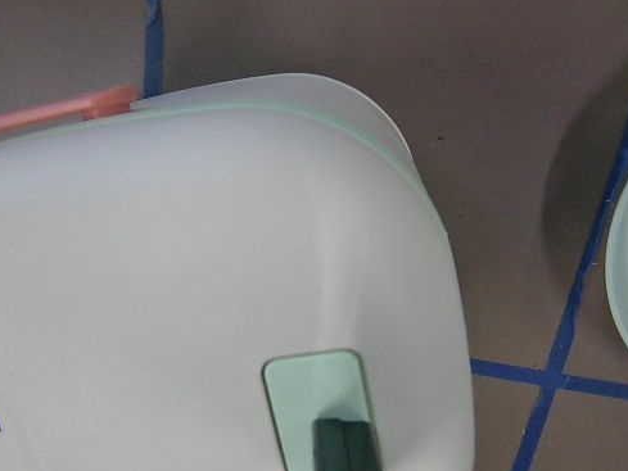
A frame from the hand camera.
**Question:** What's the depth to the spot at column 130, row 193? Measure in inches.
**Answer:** ~5.5 in

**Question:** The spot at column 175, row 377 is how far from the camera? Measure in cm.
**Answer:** ~15.0 cm

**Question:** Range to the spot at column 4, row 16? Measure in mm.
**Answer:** ~307 mm

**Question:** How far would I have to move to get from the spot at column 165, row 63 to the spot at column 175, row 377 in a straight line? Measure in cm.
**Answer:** ~20.5 cm

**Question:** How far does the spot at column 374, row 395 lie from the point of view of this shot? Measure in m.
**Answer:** ~0.149 m

